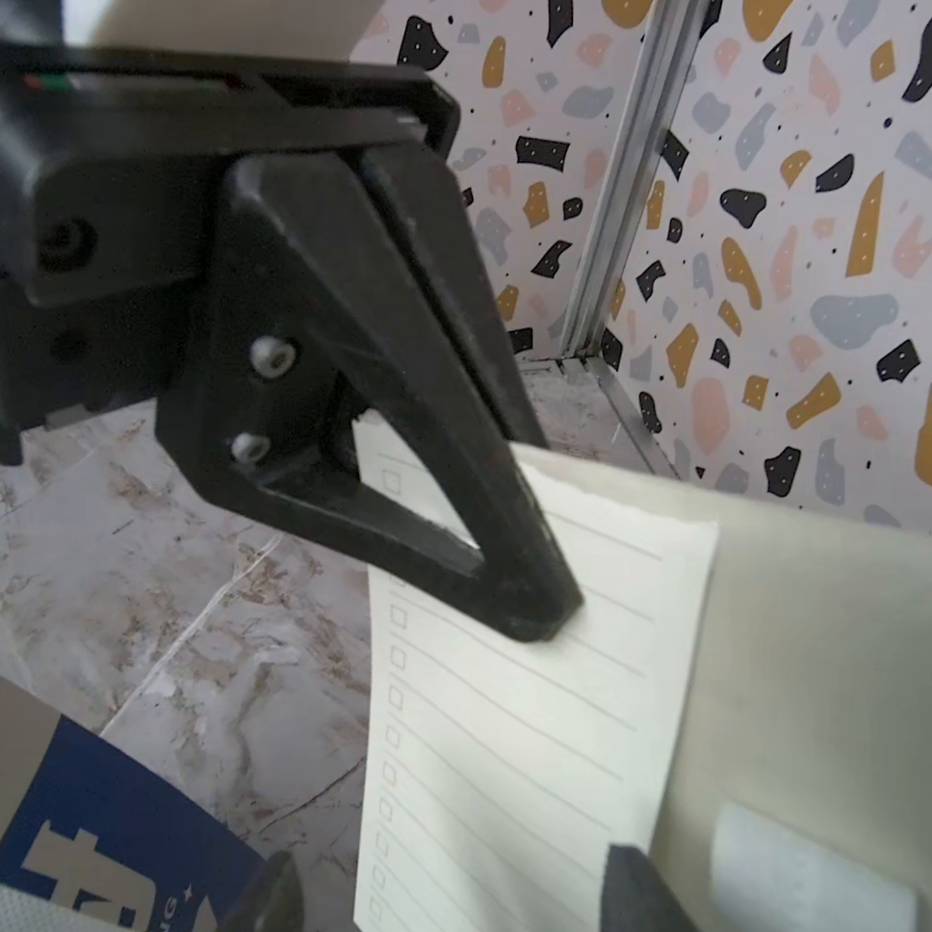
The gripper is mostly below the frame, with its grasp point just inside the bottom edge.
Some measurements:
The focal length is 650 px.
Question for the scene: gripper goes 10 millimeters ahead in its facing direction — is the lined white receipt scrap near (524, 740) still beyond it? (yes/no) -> yes
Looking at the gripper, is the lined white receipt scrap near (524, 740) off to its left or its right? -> right
